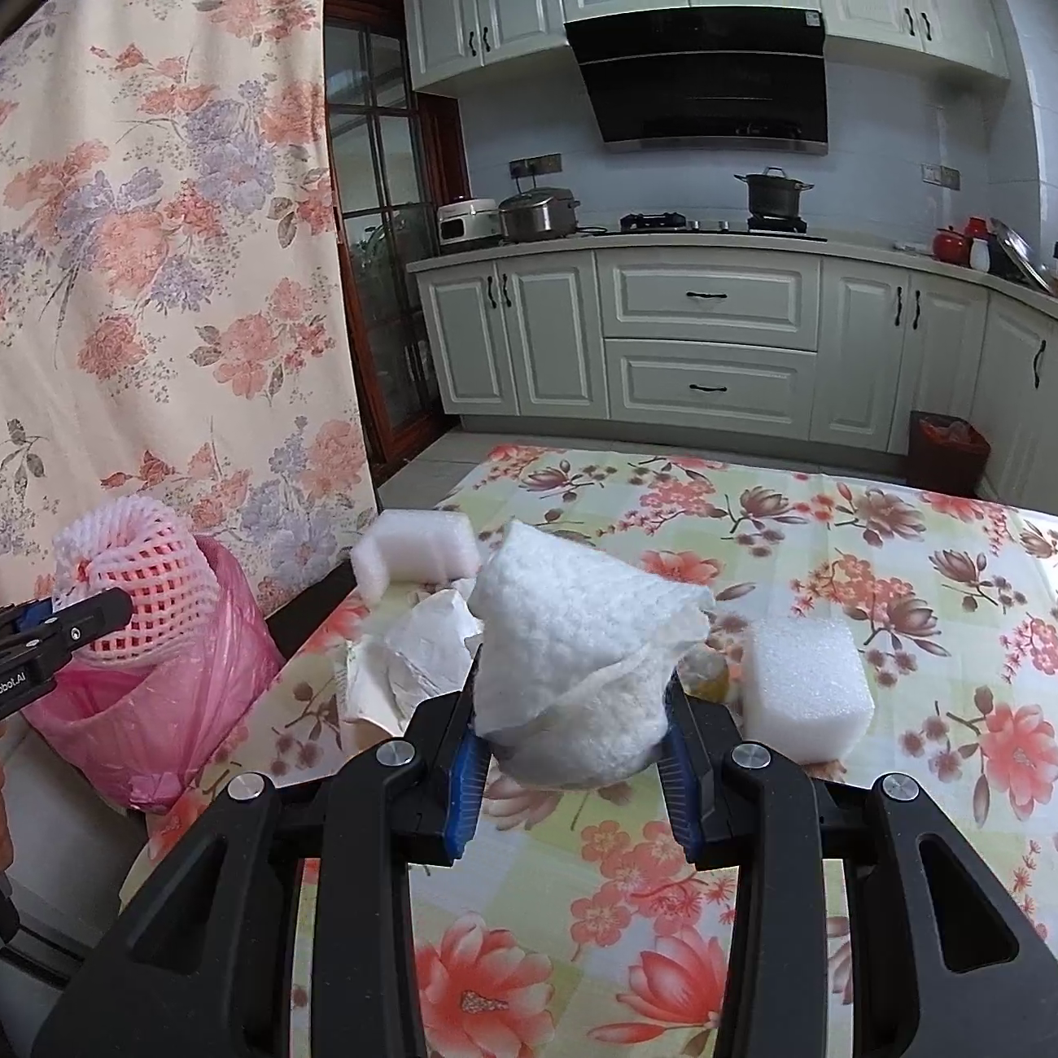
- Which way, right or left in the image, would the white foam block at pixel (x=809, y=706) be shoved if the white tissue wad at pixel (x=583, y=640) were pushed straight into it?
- right
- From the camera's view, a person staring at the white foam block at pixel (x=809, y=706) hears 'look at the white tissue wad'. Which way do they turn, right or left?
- left
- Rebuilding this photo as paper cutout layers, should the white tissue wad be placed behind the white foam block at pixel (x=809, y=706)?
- no
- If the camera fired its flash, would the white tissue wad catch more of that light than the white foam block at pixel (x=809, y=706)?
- yes
